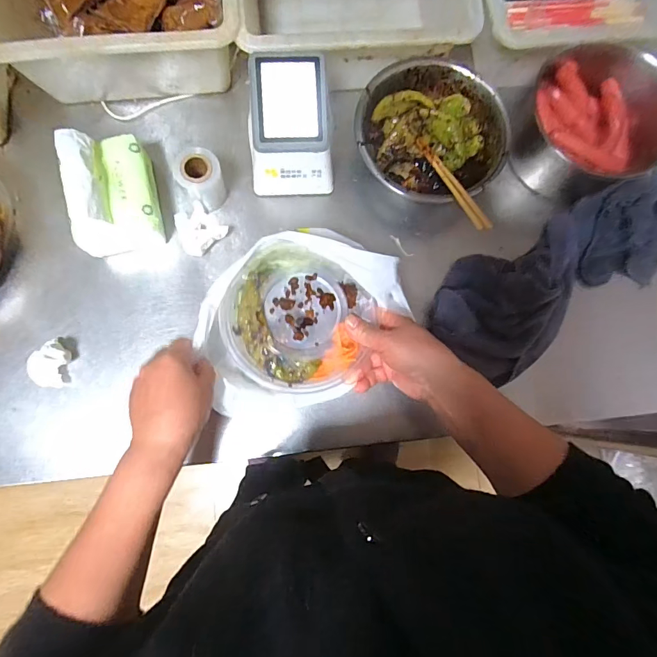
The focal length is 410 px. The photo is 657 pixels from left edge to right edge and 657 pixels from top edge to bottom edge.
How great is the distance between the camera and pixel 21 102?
53.0 centimetres

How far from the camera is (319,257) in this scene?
0.452 m

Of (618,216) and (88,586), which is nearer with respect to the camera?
(88,586)

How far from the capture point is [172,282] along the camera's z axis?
0.510 metres

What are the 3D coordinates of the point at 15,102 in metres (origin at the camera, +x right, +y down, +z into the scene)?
(-0.399, -0.289, 0.528)

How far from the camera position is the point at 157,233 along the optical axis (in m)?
0.473

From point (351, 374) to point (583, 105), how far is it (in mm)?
446

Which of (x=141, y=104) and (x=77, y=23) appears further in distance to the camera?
(x=141, y=104)

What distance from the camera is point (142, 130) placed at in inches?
20.91

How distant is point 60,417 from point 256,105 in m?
0.422

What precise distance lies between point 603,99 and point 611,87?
0.014 metres

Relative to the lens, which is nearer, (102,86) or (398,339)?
(398,339)

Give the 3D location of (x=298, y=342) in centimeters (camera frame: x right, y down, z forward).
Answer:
(-3.2, 1.4, 43.1)

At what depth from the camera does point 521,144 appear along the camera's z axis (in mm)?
531

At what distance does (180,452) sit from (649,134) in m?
0.618

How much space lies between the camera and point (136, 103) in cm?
54.2

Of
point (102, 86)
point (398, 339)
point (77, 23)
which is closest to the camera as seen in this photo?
point (398, 339)

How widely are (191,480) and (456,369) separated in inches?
39.97

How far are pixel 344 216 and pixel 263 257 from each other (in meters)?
0.154

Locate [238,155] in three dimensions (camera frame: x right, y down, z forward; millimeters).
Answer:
(-123, -237, 565)

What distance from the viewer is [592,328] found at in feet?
2.698

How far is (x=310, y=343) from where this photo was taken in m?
0.434

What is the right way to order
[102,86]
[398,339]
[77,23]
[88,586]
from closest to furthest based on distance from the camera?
[88,586]
[398,339]
[77,23]
[102,86]
